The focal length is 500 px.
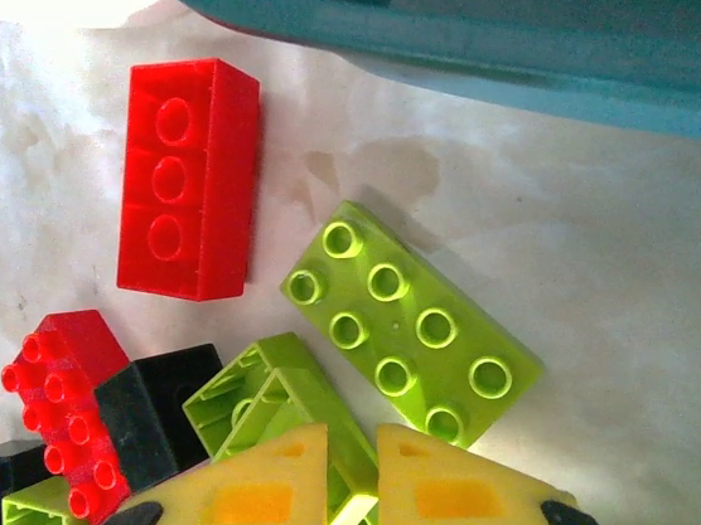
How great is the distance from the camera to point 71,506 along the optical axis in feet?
0.49

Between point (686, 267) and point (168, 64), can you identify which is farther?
point (168, 64)

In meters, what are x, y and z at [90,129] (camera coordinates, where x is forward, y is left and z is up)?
(0.180, 0.096, 0.049)

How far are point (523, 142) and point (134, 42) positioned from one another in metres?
0.14

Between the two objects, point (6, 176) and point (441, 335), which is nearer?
point (441, 335)

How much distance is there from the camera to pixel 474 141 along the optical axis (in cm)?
12.4

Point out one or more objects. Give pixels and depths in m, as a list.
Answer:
- red brick (188, 176): 0.133 m
- upturned lime brick (290, 390): 0.119 m
- flat lime brick (410, 321): 0.119 m

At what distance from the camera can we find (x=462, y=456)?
76mm

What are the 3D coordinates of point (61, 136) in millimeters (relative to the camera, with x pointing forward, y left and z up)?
(187, 110, 48)

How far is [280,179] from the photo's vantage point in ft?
0.48

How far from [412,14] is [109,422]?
12.7cm

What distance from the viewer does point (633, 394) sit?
0.11 metres

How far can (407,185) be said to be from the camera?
0.13 metres

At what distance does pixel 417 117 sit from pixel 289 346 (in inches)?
2.77

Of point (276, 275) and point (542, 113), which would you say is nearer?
point (542, 113)

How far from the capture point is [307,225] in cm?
14.3

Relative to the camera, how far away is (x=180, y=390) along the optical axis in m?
0.14

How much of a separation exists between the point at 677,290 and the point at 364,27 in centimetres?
8.8
